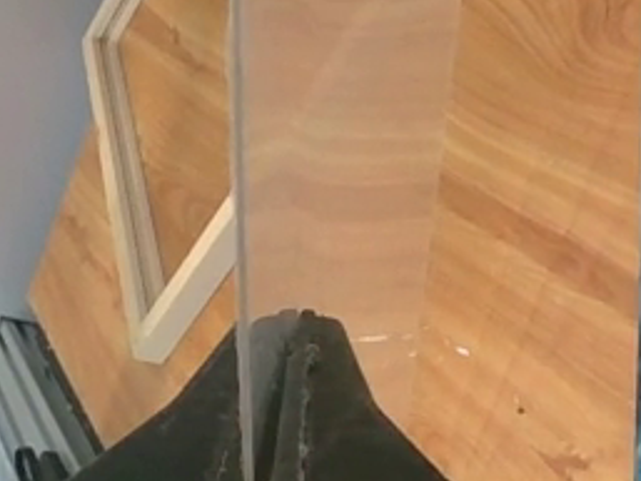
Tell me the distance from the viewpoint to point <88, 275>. Roughly 80 centimetres from the viewpoint.
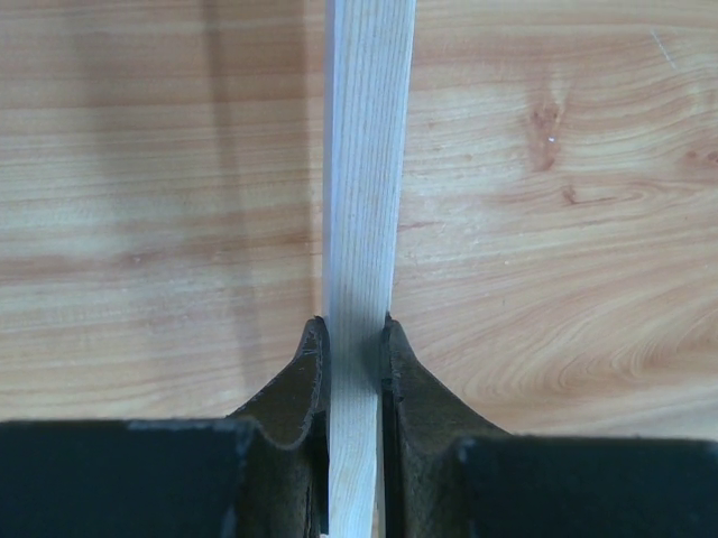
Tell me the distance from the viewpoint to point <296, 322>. Roughly 19 centimetres from the viewpoint.
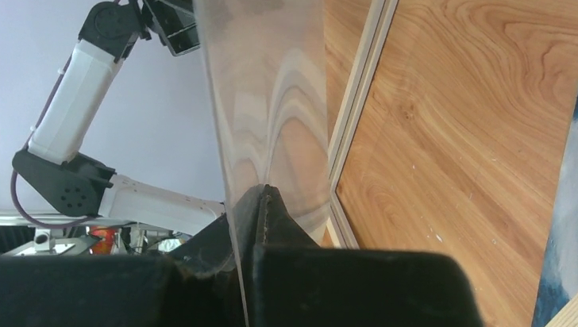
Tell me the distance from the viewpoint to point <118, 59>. Roughly 45 centimetres from the viewpoint.
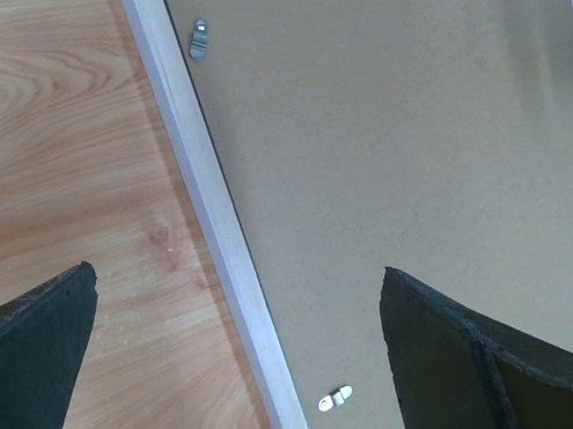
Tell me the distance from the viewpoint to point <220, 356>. Roughly 29 centimetres from the viewpoint.
